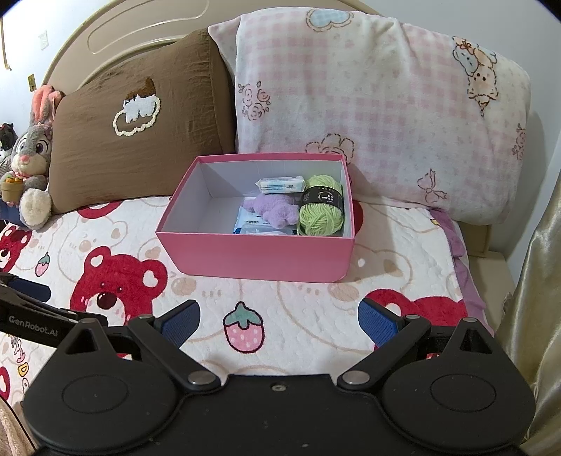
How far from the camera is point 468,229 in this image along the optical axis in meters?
0.621

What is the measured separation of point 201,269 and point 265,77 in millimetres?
350

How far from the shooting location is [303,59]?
363mm

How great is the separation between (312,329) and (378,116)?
374 mm

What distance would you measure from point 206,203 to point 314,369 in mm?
392

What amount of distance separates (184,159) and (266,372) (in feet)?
1.414

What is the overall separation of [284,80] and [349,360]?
17.98 inches

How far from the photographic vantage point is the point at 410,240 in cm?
43.8

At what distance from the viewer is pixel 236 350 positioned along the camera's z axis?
1.138 feet

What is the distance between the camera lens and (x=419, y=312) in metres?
0.350

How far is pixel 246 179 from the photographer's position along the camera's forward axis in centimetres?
51.5

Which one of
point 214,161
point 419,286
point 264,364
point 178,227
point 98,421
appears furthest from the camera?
point 214,161

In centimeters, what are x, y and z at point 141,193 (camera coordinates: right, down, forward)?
(-33.7, -12.2, 56.8)

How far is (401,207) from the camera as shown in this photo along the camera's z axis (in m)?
0.497

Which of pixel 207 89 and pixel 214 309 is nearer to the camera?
pixel 214 309

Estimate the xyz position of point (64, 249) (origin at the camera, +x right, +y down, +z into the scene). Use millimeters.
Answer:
(-551, 16, 502)

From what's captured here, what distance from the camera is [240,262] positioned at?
1.269ft

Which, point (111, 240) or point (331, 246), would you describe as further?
point (111, 240)

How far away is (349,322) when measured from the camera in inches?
14.22

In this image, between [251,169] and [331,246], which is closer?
[331,246]

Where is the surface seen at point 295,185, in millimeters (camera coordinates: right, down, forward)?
(28, -100, 452)

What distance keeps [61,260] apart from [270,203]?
0.533m

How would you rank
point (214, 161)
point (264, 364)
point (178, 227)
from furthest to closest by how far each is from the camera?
point (214, 161), point (178, 227), point (264, 364)
